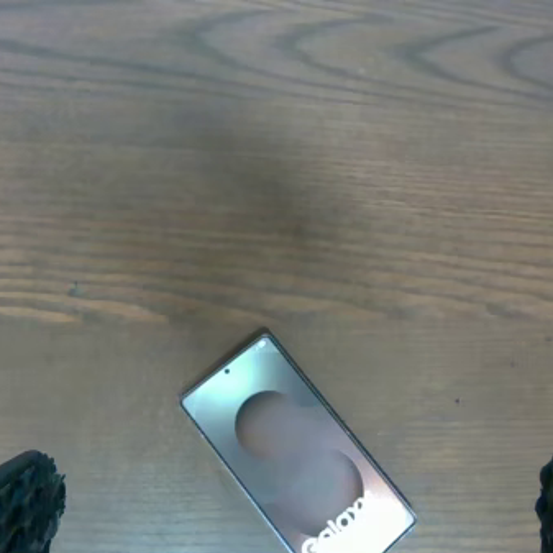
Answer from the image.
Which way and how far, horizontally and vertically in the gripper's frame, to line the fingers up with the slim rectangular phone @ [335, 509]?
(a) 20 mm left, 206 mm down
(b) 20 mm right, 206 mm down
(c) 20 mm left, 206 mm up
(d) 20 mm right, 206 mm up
b
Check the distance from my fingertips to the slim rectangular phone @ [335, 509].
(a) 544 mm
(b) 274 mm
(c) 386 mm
b
